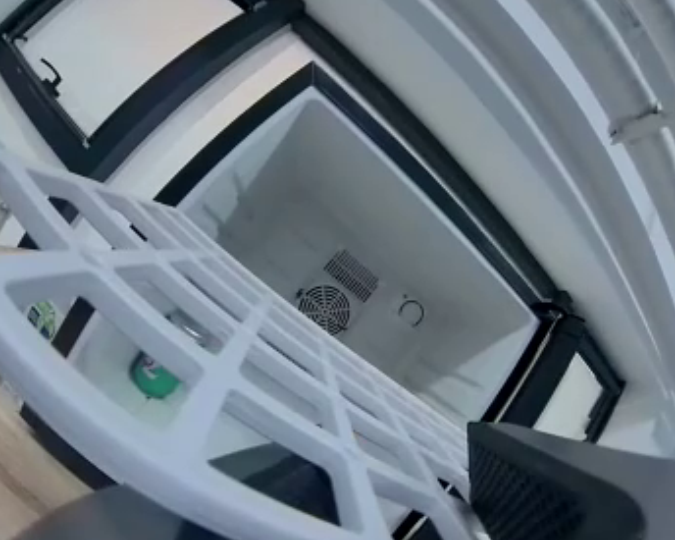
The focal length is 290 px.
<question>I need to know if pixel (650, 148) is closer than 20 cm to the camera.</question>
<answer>No.</answer>
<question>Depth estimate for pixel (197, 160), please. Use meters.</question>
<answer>0.246 m or so.</answer>
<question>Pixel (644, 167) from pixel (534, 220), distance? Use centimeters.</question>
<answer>~42.4 cm</answer>
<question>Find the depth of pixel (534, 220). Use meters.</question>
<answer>Approximately 0.918 m.</answer>
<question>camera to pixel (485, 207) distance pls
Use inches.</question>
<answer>About 40.5 in.</answer>
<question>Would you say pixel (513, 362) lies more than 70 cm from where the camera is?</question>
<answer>No.</answer>
